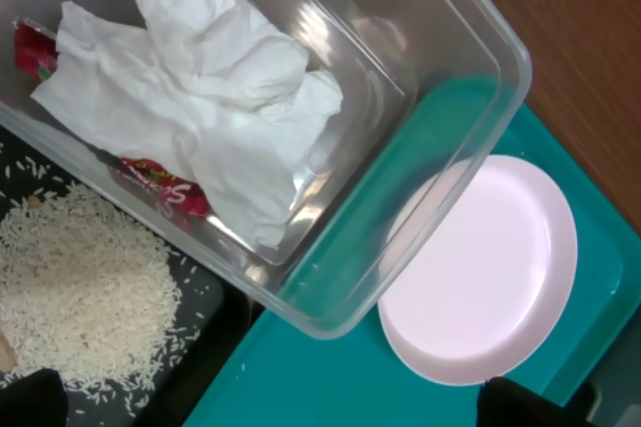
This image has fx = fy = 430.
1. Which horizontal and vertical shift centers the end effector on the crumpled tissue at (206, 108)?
0.037 m to the left; 0.033 m up
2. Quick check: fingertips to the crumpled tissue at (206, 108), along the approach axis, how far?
approximately 0.174 m
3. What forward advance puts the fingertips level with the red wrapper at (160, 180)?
approximately 0.170 m
